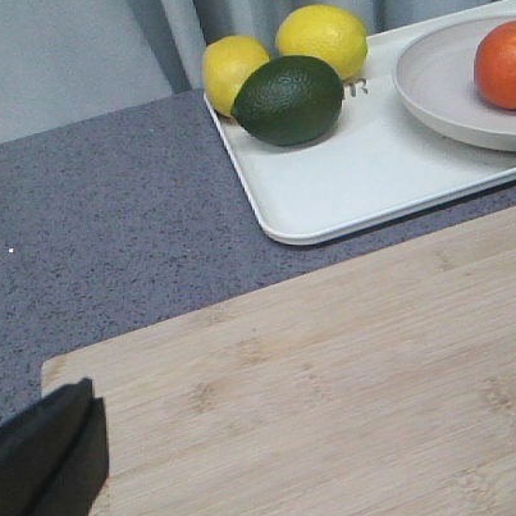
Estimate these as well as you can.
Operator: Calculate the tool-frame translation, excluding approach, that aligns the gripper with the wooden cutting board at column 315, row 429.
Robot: right: 4 mm; down: 97 mm
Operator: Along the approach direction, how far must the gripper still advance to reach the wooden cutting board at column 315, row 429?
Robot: 152 mm
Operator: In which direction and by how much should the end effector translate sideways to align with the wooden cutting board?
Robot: right: 4 mm
